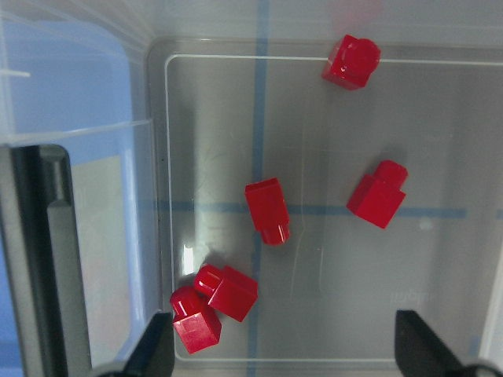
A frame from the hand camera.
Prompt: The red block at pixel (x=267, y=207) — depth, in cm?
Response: roughly 31.4 centimetres

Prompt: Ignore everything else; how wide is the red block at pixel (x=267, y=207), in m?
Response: roughly 0.032 metres

